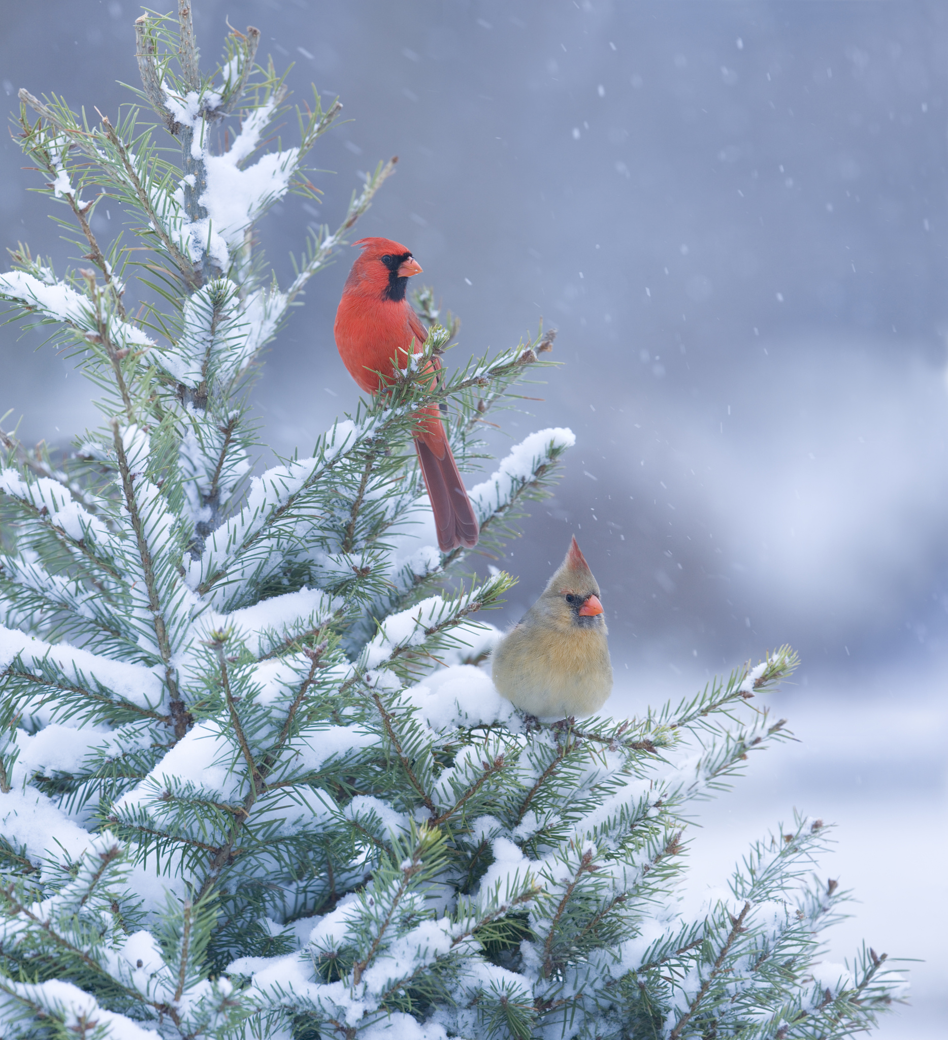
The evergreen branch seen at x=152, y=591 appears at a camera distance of 0.710 meters.
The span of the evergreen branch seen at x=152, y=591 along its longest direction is 0.200 meters.
